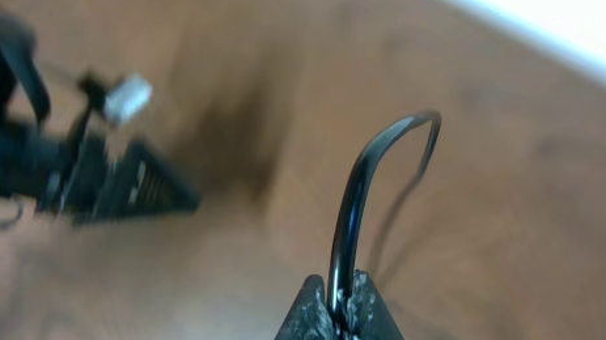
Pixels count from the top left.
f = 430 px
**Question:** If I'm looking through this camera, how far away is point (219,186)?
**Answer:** 469 mm

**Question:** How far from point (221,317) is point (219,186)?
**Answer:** 138 mm

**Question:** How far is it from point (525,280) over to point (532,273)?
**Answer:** 8 mm

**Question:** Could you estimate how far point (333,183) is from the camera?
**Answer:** 434 mm

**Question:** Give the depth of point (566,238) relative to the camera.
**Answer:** 350 mm

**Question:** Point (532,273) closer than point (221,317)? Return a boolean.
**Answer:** True

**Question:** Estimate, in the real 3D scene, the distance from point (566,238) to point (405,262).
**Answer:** 139 mm

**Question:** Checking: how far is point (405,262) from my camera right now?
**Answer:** 378 mm

